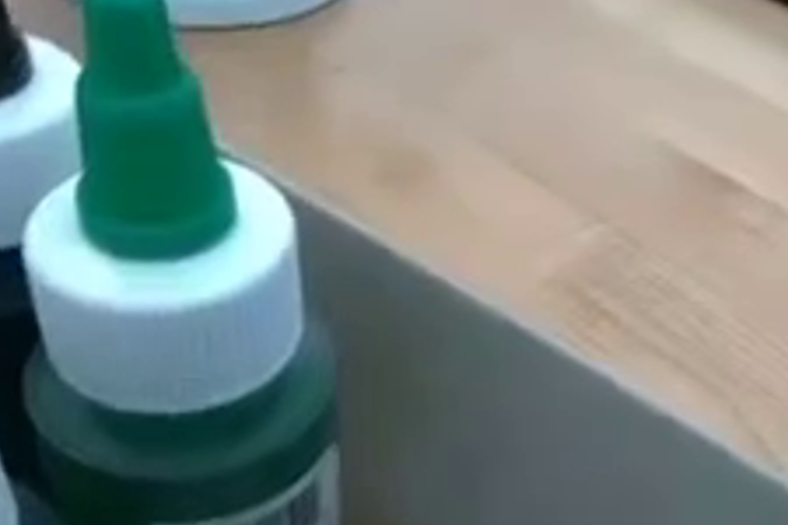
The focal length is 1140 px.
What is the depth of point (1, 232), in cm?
12.4
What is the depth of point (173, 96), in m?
0.100
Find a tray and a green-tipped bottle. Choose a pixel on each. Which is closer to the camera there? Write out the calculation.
Tray: at (530, 488), depth ≈ 15.1 cm
Green-tipped bottle: at (180, 372), depth ≈ 11.0 cm
Compare the depths: 11.0 < 15.1
Closer: green-tipped bottle
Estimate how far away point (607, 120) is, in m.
0.333
